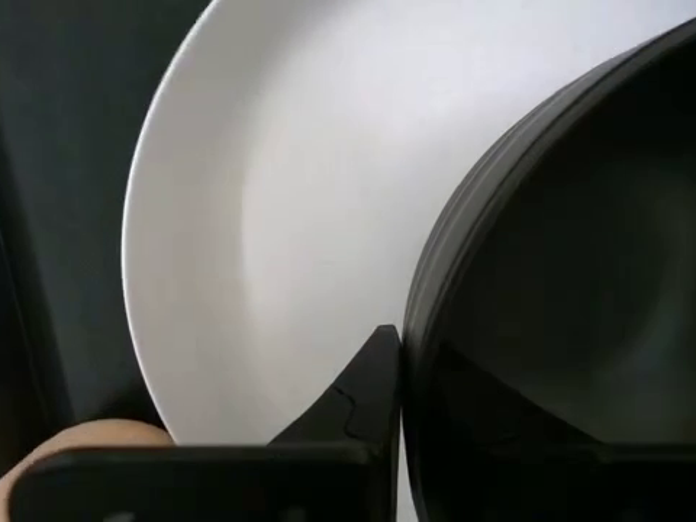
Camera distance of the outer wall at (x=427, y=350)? ~8.2cm
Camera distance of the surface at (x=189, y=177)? ~17.3cm
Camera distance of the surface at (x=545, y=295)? ~13.8cm
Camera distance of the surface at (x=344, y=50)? ~17.5cm
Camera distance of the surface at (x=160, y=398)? ~18.2cm
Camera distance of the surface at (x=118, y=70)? ~19.4cm
